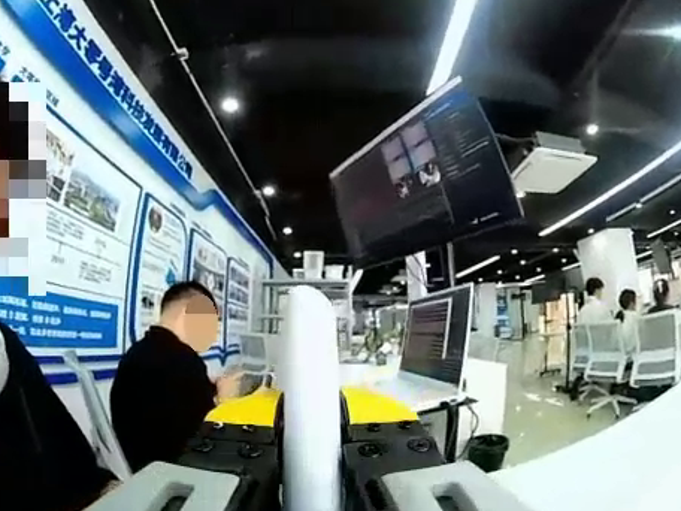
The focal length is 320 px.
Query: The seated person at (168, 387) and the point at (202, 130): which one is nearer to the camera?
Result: The seated person at (168, 387)
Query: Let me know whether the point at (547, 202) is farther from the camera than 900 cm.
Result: Nope
